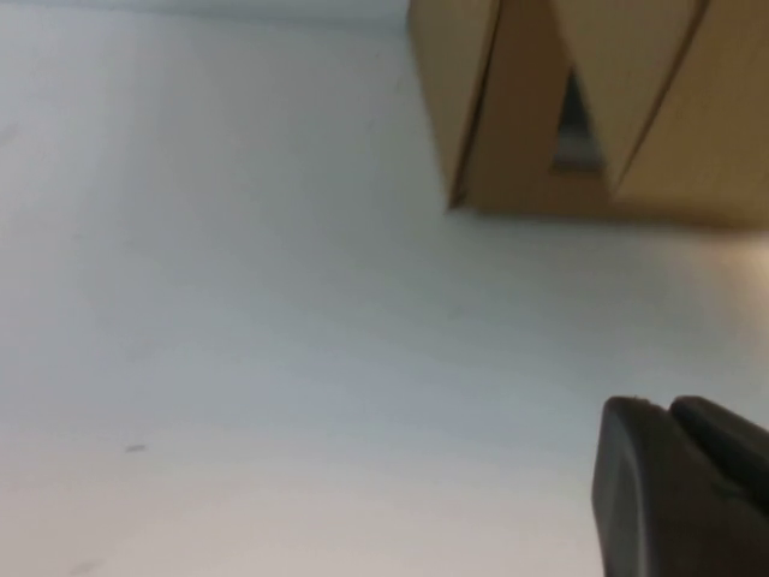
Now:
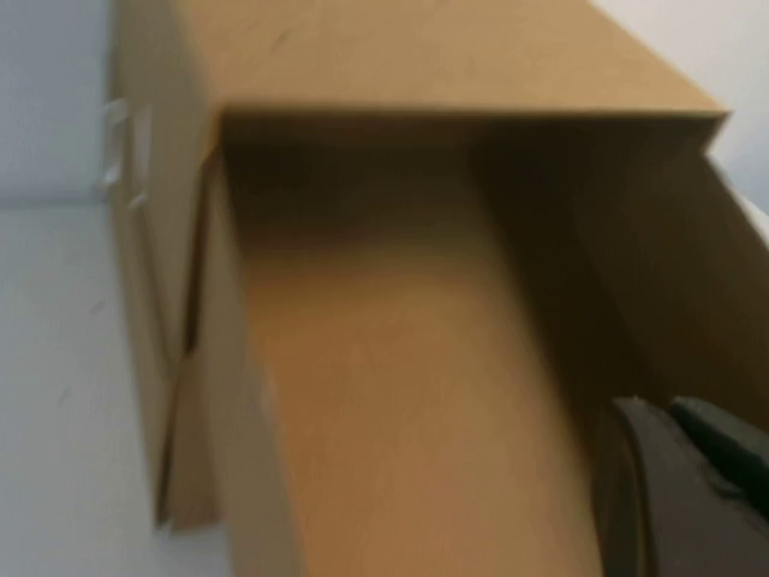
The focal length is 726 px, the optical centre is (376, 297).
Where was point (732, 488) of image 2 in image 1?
on the gripper
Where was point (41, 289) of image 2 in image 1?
[364, 20]
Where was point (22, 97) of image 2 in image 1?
out of view
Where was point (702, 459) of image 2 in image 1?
on the gripper
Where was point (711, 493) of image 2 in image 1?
on the gripper
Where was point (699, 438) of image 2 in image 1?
on the gripper
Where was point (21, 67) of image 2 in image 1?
out of view
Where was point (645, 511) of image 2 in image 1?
on the gripper
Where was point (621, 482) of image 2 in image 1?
on the gripper
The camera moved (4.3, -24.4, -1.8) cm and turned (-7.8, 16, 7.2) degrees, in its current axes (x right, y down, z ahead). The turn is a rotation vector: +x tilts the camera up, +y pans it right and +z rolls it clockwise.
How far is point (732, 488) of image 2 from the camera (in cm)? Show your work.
Same point in image 1: it moves with the camera, so can't triangulate
Depth ≈ 8.8 cm
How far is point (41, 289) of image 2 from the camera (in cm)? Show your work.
Same point in image 1: (364, 20)
Lens distortion: small
Without the rotation = (364, 20) rotated by (7.8, -16, -7.2) degrees = (100, -102)
Disparity in y = -102 − 289 = -391 px
Pixels from centre = -102 − 297 = -399 px
Depth = (focal length × move down − pixels from centre × move ahead) ÷ disparity = (726 × (-24.4) − (-399) × (-1.8)) ÷ (-391) = (-17714.4 − 718.2) ÷ (-391) = -18432.6 ÷ (-391) = 47.1 cm
